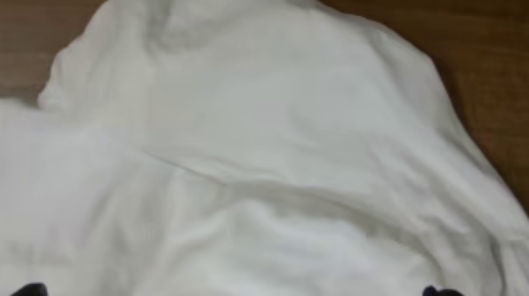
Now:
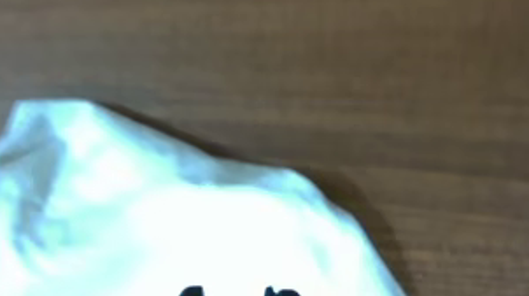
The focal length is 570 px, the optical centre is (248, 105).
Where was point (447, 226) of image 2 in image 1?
[474, 55]
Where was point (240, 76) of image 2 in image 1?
out of view
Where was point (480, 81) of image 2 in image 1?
out of view
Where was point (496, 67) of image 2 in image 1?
out of view
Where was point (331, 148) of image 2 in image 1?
out of view
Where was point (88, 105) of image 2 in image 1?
out of view
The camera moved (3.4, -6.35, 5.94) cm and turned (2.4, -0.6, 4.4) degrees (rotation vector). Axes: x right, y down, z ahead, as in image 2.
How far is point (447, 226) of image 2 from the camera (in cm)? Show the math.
Match in image 1: (474, 55)
Lens distortion: small
Corrected for the turn = (474, 55) rotated by (-2.4, 0.6, -4.4) degrees = (477, 61)
Disparity in y = 61 - 226 = -165 px
Pixels from centre = 61 - 105 = -44 px
Depth = (focal length · move down - pixels from centre · move ahead) / disparity = (570 · (-6.35) - (-44) · 5.94) / (-165) = (-3619.5 - (-261.36)) / (-165) = -3358.14 / (-165) = 20.4 cm
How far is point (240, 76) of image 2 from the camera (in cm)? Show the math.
Match in image 1: out of view, so can't triangulate
Estimated depth ≈ 23.2 cm
